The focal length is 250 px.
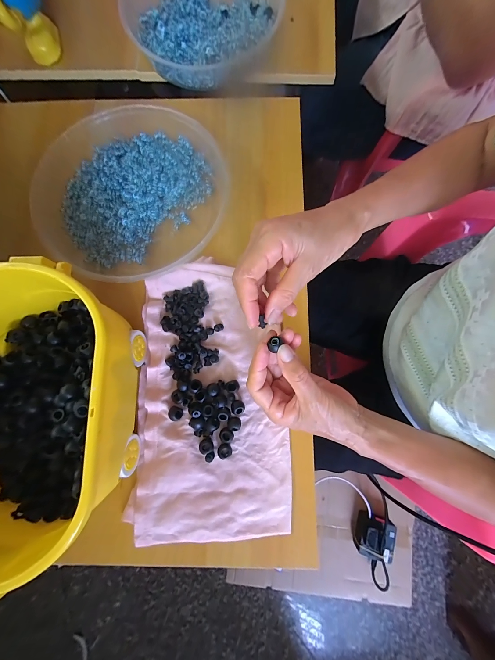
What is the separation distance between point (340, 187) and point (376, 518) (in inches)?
33.02

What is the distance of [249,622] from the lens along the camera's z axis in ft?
2.406

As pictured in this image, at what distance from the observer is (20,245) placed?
0.414m

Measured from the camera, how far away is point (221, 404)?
0.896ft

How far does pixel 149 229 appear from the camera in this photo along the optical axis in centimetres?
31.7

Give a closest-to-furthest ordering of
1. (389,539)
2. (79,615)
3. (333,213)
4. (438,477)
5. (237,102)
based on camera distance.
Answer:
(333,213) < (438,477) < (237,102) < (389,539) < (79,615)

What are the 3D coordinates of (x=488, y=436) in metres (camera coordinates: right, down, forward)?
(0.214, 0.095, 0.219)

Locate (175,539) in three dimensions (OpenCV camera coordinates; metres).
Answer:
(-0.075, 0.218, 0.257)

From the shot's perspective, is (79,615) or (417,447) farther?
(79,615)

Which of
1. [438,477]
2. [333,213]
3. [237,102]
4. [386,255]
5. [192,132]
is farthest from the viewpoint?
[386,255]

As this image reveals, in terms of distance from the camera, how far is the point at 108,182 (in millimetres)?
320

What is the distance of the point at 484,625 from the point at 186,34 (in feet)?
4.902

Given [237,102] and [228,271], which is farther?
[237,102]

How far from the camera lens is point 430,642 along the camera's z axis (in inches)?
28.27

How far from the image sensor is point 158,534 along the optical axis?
0.257 m

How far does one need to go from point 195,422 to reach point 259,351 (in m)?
0.117

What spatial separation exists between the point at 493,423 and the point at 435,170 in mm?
245

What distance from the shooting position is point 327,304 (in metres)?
0.452

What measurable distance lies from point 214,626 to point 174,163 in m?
1.178

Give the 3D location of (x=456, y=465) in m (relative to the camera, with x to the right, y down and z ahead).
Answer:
(0.228, 0.148, 0.269)

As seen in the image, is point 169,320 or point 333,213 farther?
point 169,320

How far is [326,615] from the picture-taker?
732mm

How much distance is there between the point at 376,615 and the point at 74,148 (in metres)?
1.295
